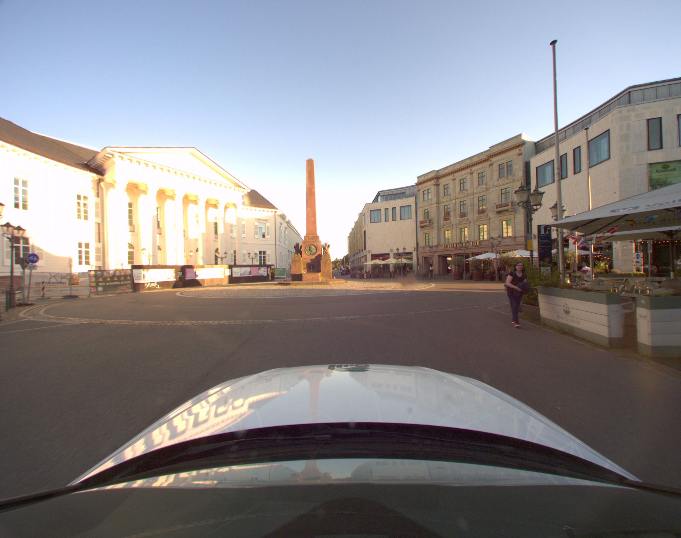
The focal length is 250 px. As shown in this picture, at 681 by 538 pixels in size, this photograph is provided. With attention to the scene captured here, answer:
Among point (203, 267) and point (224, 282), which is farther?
point (224, 282)

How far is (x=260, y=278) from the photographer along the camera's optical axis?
37310 millimetres

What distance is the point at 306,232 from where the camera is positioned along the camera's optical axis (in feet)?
77.1

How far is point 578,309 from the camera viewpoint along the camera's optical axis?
5.36m

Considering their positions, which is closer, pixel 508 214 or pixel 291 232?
pixel 508 214

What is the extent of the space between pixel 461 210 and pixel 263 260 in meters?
35.3

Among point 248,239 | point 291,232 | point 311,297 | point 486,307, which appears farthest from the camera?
point 291,232

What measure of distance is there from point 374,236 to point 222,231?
2667cm

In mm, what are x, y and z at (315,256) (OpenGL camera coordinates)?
(-2766, 1004, -23329)

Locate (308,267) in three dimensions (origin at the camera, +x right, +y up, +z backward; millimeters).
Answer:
(-3322, -39, -23287)

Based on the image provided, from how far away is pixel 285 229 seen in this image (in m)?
58.2

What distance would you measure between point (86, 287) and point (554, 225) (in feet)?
93.1

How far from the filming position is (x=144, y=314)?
9.54 meters

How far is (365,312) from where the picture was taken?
872cm

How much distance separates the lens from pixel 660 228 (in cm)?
855

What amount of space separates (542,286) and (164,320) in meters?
11.0

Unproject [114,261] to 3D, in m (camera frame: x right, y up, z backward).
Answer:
(-27.57, 0.74, -30.49)

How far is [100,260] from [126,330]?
1277 inches

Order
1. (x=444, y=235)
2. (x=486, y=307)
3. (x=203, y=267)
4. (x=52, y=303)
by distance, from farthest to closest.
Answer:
(x=444, y=235) > (x=203, y=267) > (x=52, y=303) > (x=486, y=307)

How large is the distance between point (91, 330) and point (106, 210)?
32600mm

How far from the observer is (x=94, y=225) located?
97.0 feet

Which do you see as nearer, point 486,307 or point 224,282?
point 486,307

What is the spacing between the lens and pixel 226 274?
111 feet
